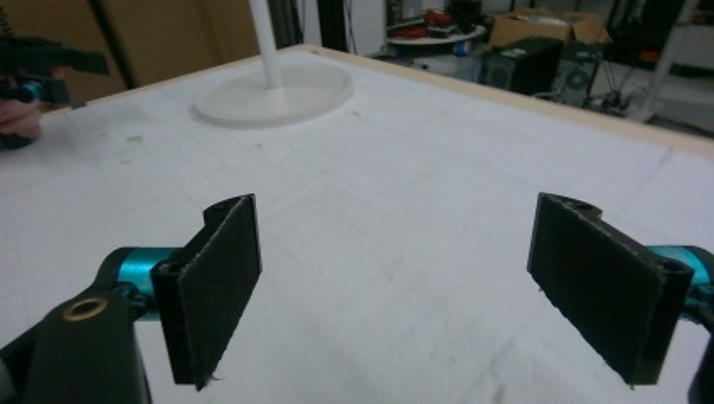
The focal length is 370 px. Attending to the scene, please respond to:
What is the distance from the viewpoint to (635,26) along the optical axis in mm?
2196

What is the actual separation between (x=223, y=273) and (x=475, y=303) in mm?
162

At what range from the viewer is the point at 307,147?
37.1cm

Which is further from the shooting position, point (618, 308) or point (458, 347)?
point (458, 347)

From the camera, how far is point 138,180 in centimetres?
33.9

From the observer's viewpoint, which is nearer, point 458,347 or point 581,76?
point 458,347

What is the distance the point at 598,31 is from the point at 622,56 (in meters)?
0.230

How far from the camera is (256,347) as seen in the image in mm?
190

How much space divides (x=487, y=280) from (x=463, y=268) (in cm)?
1.5

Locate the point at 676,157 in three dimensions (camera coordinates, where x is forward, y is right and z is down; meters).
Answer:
(0.311, 0.274, -0.038)

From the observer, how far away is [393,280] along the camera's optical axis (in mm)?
221

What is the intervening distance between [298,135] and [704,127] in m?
1.919

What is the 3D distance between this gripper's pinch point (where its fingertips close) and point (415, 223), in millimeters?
155

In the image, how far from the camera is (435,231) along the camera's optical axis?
25.4 cm

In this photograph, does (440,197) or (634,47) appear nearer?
(440,197)

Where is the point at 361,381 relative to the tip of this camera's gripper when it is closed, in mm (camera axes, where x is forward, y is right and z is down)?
(60, -7, 79)

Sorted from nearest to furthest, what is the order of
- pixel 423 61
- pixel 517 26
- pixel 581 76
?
pixel 581 76, pixel 517 26, pixel 423 61

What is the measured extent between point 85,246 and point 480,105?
410 millimetres

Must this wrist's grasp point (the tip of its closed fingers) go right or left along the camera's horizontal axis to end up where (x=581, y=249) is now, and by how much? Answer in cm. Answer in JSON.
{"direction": "right", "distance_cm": 4.2}

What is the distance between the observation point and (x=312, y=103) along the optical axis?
430 millimetres

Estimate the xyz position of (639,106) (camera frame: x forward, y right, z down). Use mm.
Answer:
(1666, 1297, -435)

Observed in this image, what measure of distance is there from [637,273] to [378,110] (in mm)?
392

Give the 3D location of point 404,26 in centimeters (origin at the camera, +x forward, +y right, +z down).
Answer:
(275.6, 36.7, -132.6)

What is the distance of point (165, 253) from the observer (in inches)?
3.03

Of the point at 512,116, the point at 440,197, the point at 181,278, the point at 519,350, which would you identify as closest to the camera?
the point at 181,278

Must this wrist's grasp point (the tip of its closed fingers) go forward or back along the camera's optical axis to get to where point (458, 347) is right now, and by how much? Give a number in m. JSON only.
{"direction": "forward", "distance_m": 0.070}

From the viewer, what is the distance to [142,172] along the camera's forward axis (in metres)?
0.351
